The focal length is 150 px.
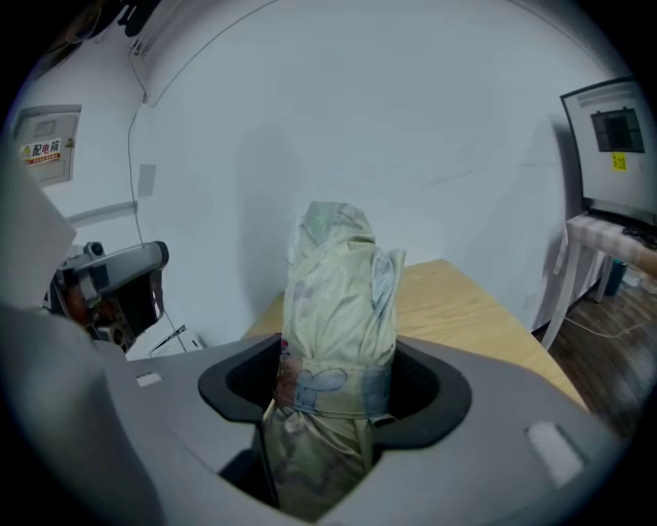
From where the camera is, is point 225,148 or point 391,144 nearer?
point 391,144

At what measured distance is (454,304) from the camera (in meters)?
0.258

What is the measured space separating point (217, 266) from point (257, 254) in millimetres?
265

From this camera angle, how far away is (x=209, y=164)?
0.480m

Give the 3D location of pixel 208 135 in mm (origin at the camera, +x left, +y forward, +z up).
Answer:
(503, 433, 511)

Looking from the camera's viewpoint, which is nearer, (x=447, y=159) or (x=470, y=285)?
(x=470, y=285)

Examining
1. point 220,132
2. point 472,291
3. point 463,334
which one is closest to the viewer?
point 463,334

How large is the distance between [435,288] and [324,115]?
573 mm

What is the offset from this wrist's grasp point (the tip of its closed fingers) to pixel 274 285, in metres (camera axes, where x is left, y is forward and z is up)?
(0.222, 0.495, -0.052)

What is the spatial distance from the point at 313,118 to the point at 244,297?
29.81 inches

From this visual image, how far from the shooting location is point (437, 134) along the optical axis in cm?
32.8

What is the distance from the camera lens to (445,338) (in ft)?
0.669

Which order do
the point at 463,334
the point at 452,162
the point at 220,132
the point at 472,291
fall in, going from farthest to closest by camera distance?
the point at 220,132 → the point at 452,162 → the point at 472,291 → the point at 463,334

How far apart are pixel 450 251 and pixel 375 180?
0.333m

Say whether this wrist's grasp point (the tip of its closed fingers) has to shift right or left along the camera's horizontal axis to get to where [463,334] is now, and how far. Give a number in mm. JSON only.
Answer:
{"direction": "right", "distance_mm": 226}

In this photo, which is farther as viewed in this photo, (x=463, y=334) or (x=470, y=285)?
(x=470, y=285)

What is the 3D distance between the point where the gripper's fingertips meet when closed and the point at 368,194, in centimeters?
42.3

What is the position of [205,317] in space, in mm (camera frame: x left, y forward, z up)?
(797, 793, -375)

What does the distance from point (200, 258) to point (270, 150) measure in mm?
617

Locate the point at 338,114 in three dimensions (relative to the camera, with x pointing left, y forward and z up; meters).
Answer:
(-0.021, 0.363, 0.432)

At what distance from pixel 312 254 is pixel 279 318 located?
396 millimetres

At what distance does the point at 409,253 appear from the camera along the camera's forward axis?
1.526 feet

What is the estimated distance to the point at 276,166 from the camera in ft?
1.470

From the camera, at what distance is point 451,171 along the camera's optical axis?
0.357 m

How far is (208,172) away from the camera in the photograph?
491 millimetres

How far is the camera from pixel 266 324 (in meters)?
0.422

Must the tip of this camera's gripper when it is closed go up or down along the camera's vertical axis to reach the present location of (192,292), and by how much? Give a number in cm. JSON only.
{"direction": "down", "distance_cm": 15.0}
